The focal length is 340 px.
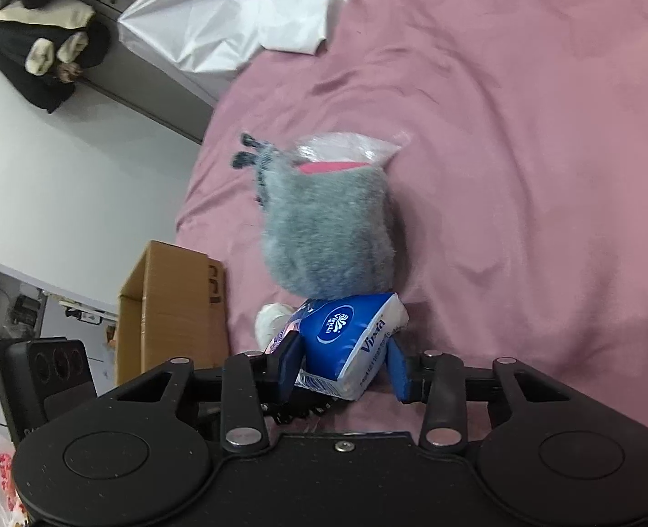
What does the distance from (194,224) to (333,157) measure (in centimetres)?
35.9

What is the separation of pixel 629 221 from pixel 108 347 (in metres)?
2.384

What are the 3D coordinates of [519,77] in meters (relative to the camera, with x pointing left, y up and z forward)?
(-0.119, 0.115, 0.162)

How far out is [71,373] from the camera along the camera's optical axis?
16.6cm

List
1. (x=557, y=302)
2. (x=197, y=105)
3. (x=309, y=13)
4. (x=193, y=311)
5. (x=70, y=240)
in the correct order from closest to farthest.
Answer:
(x=557, y=302) < (x=193, y=311) < (x=309, y=13) < (x=70, y=240) < (x=197, y=105)

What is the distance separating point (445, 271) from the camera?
0.167 metres

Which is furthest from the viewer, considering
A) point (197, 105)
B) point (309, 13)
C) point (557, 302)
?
point (197, 105)

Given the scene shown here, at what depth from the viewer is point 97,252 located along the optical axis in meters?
1.161

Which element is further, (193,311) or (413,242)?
(193,311)

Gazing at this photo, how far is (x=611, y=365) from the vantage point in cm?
9.9

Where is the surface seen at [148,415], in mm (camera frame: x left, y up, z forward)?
(37, -32, 60)

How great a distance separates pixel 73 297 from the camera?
112.0cm

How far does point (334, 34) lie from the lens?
0.349 m

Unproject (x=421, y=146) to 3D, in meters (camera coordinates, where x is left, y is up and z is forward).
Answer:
(-0.062, 0.076, 0.205)

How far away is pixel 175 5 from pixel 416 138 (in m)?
0.758

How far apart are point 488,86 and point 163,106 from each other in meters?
1.538

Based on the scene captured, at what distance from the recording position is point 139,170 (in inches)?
52.20

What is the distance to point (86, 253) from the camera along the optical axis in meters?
1.126

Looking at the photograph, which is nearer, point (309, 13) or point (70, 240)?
point (309, 13)

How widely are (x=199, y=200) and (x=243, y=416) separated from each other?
498 mm

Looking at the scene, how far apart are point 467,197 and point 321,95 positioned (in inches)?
9.01

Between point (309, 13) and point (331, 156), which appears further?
point (309, 13)

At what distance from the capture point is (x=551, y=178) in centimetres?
13.7
